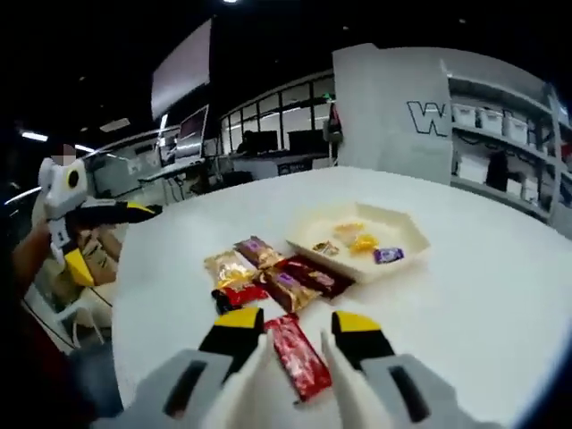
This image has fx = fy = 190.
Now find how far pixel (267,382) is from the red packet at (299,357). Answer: 3 cm.
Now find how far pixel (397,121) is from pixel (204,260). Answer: 272 cm.
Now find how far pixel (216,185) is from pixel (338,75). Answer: 353 cm.
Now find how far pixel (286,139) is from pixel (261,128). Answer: 96 cm.
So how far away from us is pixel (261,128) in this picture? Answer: 435 cm.
